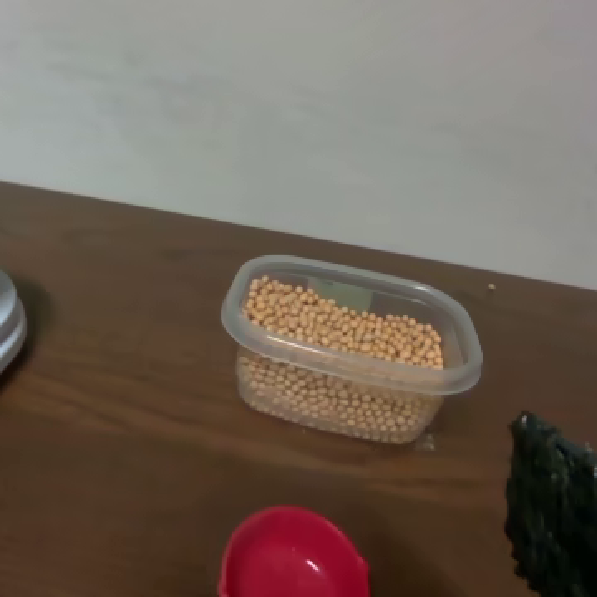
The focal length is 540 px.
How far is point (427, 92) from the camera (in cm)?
52.9
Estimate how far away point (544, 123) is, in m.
0.53
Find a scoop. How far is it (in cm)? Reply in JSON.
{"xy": [292, 558], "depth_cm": 25.3}
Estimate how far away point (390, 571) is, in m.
0.27
